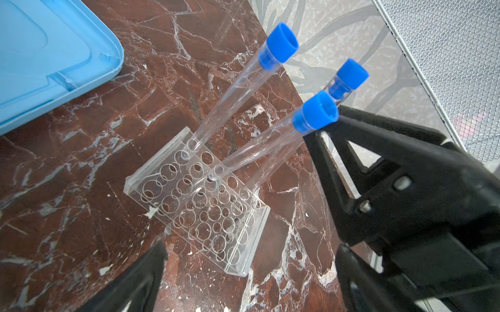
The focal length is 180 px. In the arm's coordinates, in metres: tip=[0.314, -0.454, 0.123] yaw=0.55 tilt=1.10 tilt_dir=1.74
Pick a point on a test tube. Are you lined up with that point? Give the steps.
Test tube: pixel (278, 48)
Where the gripper would land if it went straight down: (181, 258)
Gap right in the image ≈ -0.018 m (measured parallel to the ground, though from here the point appears right of the landing spot)
Gap up in the image ≈ 0.089 m
Image right, in the arm's axes = (cos(yaw), sin(yaw)) = (cos(0.55), sin(0.55)) = (0.853, 0.523)
Image up, in the arm's axes = (-sin(yaw), cos(yaw)) = (-0.523, 0.853)
Move = gap right × image right + gap up × image up = -0.018 × (0.853, 0.523) + 0.089 × (-0.523, 0.853) = (-0.062, 0.067) m
New position = tip + move = (0.314, -0.454) + (-0.062, 0.067) = (0.252, -0.387) m
Distance to move = √((-0.062)² + 0.067²) = 0.091 m
Lined up (within 0.02 m)? 0.091 ≥ 0.02, so no
